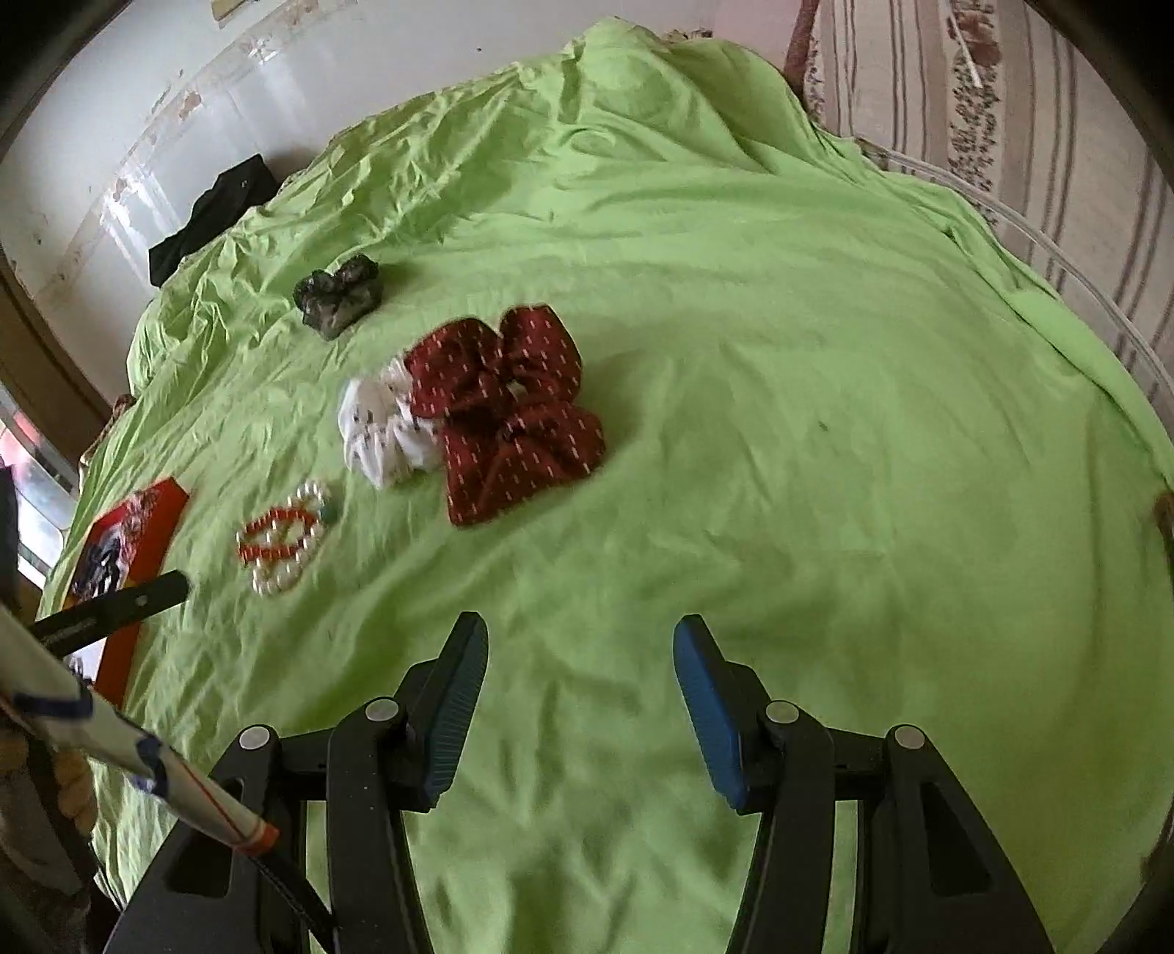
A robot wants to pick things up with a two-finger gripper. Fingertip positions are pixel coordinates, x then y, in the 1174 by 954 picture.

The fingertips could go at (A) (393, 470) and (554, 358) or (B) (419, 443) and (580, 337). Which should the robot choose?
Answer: B

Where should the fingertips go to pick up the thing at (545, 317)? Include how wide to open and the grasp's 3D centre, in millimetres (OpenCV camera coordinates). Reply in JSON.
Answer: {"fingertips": [[415, 437], [591, 350]], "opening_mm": 90, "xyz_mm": [-36, -51, 197]}

